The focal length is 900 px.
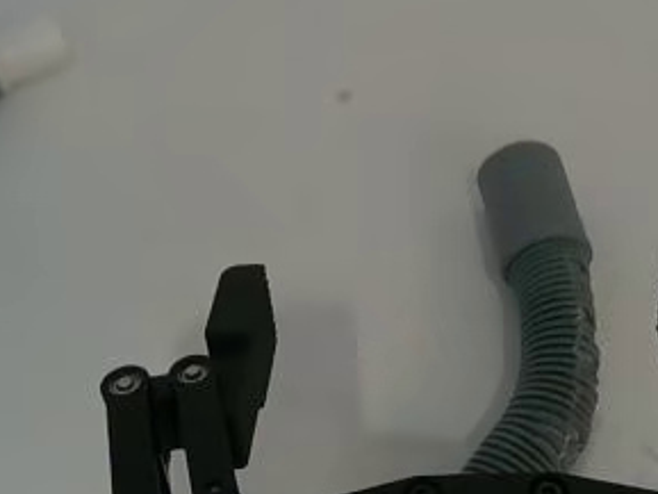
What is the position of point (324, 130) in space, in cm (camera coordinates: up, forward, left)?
(4.3, 33.3, 0.1)

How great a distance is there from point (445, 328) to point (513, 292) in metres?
0.026

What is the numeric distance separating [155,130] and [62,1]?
0.092 meters

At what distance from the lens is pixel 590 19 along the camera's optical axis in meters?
0.366

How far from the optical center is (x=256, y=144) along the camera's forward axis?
33.1 centimetres

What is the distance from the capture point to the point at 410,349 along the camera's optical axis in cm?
27.1

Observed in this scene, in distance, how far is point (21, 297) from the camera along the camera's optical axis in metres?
0.292

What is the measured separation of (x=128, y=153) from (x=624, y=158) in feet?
0.591

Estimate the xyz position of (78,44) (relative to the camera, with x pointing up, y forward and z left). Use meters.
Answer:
(0.082, 0.370, 0.100)

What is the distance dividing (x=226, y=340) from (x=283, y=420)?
0.104 m

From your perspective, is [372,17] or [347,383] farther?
[372,17]

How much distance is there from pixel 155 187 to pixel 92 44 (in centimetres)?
8.7

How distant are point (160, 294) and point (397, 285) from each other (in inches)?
2.92

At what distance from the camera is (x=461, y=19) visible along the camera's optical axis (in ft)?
1.215

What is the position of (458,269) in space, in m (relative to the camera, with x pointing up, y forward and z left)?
(-0.007, 0.289, -0.042)

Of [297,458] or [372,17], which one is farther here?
[372,17]

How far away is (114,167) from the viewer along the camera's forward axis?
0.326 meters

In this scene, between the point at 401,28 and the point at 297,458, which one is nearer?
the point at 297,458

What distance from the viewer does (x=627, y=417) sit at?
0.830ft

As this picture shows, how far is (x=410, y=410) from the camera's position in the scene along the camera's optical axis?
0.258 m

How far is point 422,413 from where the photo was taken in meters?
0.257
